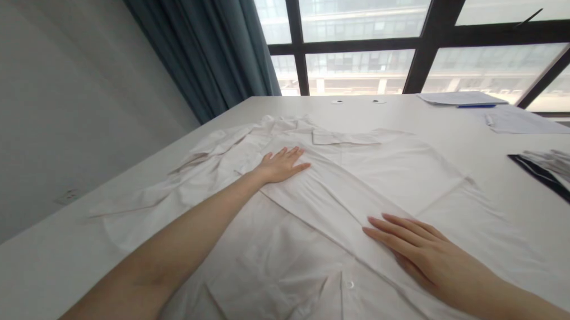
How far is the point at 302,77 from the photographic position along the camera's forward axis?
48.69 inches

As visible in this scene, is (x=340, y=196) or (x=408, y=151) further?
(x=408, y=151)

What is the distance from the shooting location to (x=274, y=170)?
374mm

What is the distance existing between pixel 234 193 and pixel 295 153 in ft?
0.685

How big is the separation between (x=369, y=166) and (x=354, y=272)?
253mm

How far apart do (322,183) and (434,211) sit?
0.204m

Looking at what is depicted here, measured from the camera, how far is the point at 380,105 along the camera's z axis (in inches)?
27.83

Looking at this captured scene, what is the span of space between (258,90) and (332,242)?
1266 millimetres

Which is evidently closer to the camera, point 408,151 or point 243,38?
point 408,151

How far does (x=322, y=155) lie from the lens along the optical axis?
0.435 m

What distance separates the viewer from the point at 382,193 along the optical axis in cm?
29.7

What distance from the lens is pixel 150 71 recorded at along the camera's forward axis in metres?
1.190

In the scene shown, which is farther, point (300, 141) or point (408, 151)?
point (300, 141)

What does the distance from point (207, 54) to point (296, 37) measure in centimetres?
54.8

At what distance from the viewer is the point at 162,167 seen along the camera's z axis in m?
0.469

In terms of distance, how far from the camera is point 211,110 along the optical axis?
1.405m

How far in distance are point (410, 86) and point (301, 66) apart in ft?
2.553

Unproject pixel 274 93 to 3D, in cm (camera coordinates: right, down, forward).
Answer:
(-5.9, -61.3, 124.3)

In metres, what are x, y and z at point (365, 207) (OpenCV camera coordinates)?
(0.138, 0.110, 0.282)

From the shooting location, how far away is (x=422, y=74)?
3.246 feet

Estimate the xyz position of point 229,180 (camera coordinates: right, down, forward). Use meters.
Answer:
(-0.110, 0.057, 0.400)
